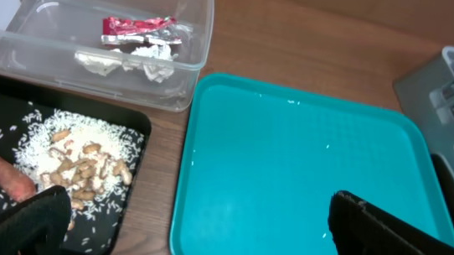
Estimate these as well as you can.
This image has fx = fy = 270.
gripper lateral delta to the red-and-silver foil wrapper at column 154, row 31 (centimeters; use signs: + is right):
-7.6
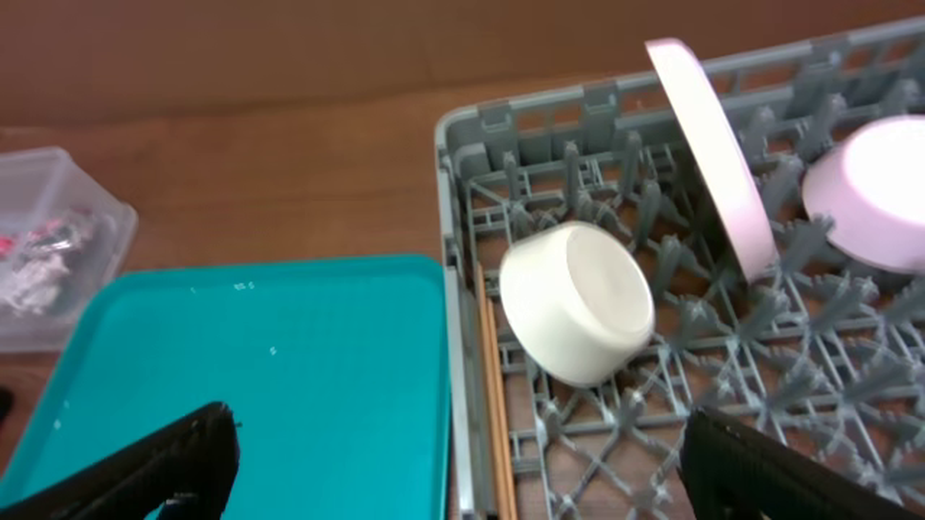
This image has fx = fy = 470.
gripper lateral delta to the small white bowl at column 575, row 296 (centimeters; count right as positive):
+7.2
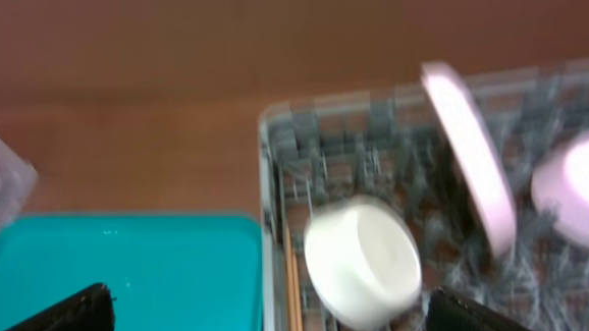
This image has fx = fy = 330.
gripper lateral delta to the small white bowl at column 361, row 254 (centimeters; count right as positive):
+7.5
